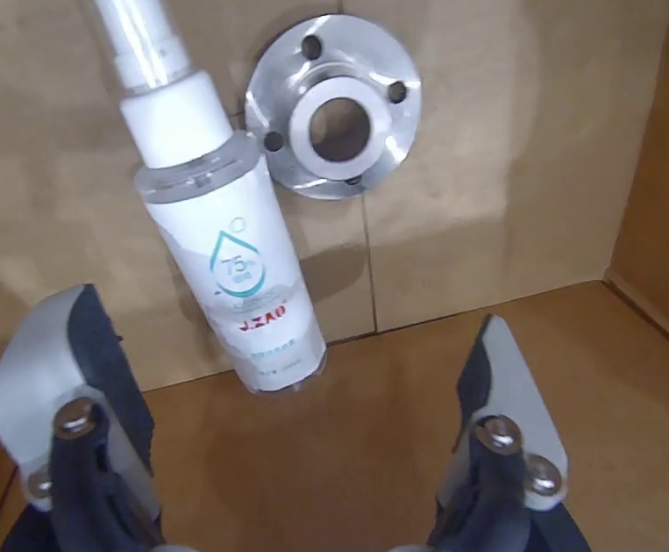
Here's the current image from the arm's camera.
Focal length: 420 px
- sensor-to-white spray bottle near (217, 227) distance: 12.4 cm
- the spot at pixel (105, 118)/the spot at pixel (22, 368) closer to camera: the spot at pixel (22, 368)
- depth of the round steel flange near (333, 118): 13.4 cm
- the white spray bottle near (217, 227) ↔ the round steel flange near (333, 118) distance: 5.0 cm
